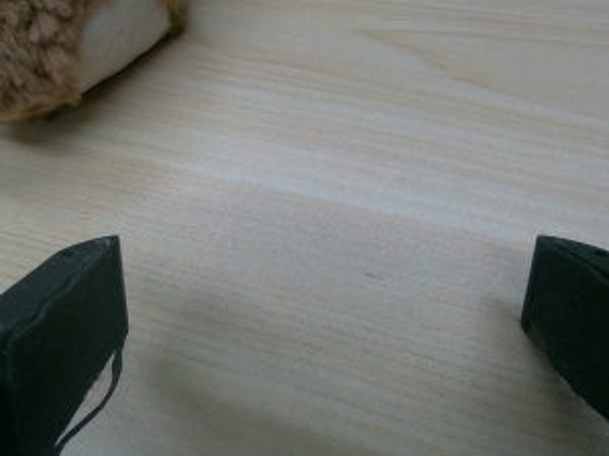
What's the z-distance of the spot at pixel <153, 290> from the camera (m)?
Looks like 0.114 m.

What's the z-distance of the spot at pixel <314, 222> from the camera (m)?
Looks like 0.120 m.

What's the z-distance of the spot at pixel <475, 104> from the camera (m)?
Looks like 0.137 m.

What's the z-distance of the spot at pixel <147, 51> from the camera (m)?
Looks like 0.159 m.

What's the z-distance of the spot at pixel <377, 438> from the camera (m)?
Looks like 0.094 m.

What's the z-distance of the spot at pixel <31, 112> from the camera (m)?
Looks like 0.122 m.

